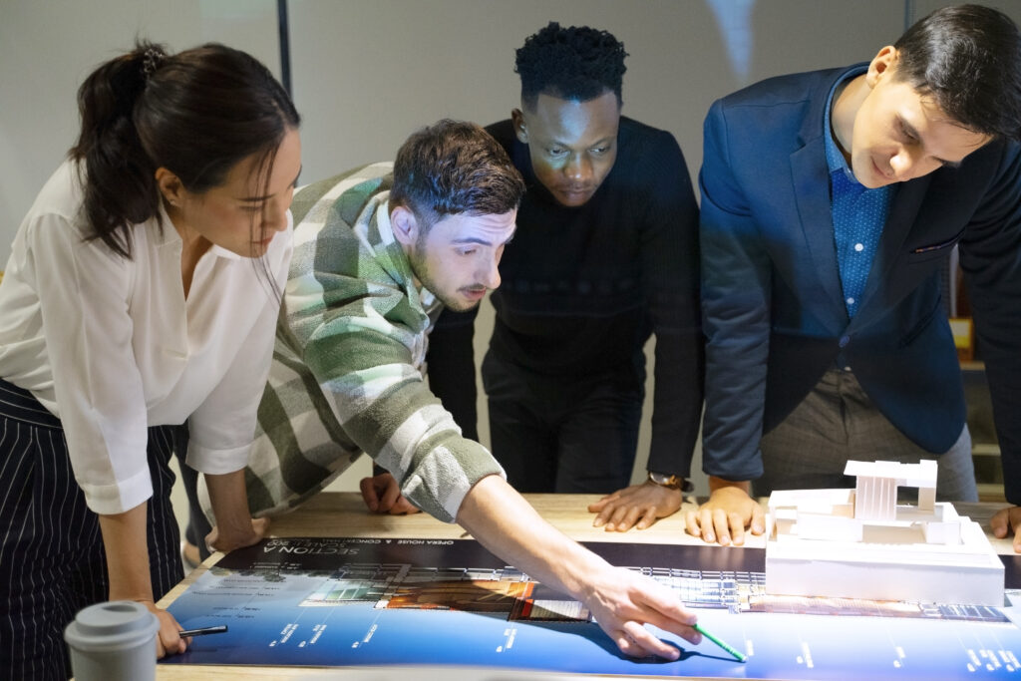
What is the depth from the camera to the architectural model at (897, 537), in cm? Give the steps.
Edge pixels: (765, 556), (1005, 568)
Real size across the line of sight: about 30.8 cm
Apparent size = sqrt((1005 - 765)^2 + (568 - 556)^2) = 240 px
Focal length: about 1040 px
Depth = focal length * real size / apparent size = 1040 * 30.8 / 240 = 133.5 cm
